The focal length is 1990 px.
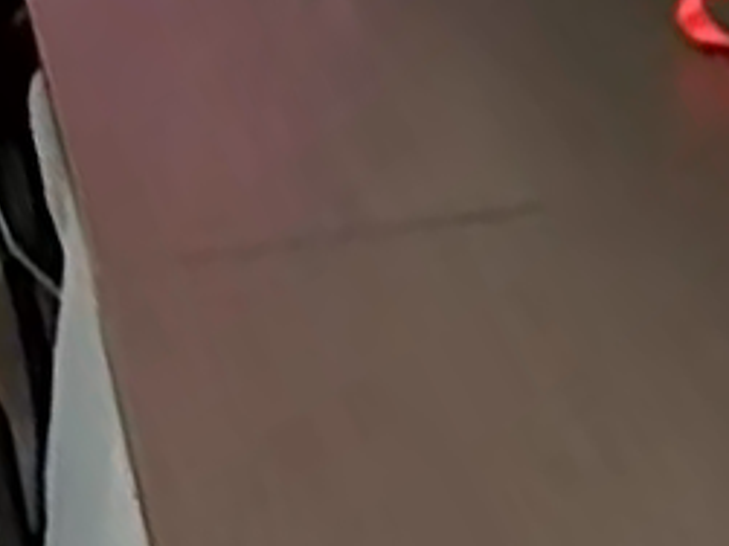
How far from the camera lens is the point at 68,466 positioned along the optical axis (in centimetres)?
144.4

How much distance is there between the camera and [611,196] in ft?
2.308

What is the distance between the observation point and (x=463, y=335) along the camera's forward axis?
74.9 cm

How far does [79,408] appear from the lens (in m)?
1.398
